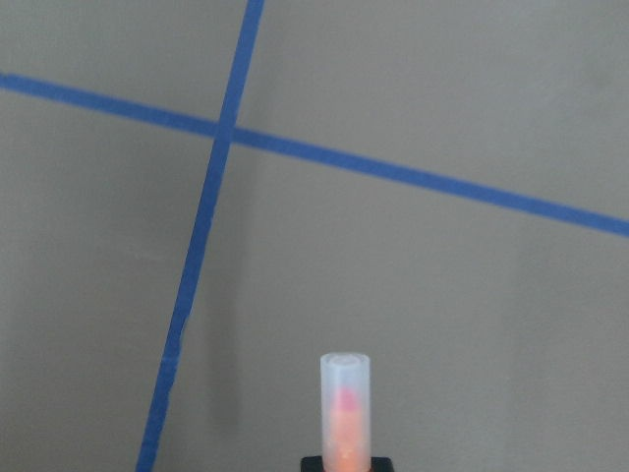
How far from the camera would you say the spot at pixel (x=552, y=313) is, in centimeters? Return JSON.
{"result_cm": 28.5}
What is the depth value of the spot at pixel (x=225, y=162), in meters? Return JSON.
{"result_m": 0.277}
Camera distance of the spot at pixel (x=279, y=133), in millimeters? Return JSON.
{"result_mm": 280}
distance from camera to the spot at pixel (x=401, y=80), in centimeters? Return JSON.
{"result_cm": 28.5}
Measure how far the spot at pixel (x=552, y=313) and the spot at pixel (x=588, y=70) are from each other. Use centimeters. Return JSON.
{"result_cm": 15.7}
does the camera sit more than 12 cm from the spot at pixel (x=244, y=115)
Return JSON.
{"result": true}
